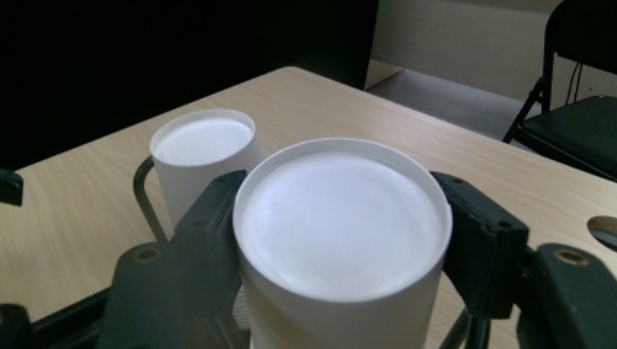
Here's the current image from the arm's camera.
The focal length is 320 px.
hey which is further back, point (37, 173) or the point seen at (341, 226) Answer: Point (37, 173).
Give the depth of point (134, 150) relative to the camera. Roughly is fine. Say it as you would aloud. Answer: Four hundred twenty-seven millimetres.
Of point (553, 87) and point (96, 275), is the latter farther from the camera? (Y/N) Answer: N.
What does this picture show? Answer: Two white, round, cup-like objects are at a light wood table, with the nearer one between your dark gripper fingers.
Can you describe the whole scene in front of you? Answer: Your dark gripper fingers are on either side of a white cup-like object, and a similar white one with a dark curved piece beside it is just behind to the left. They are at a table with a light wood-grain top. A black chair stands beyond the table on the right, and a large dark area fills the upper left.
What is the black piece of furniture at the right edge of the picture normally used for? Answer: Sitting on.
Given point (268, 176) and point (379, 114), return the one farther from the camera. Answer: Point (379, 114).
